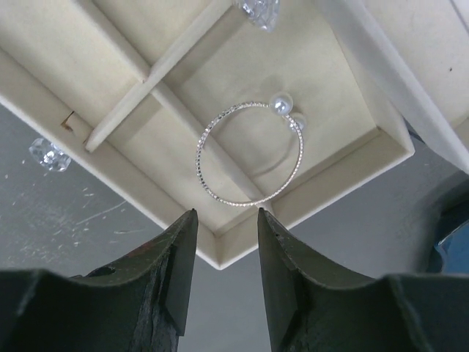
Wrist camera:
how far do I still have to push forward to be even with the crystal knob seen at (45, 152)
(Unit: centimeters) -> 2.6
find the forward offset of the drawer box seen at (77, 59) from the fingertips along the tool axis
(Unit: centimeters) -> 4.6
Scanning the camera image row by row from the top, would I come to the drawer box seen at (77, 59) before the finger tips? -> Yep.
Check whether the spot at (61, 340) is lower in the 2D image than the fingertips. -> Yep.
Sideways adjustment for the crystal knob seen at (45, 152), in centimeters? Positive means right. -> -9.5
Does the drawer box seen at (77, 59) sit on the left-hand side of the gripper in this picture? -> Yep.
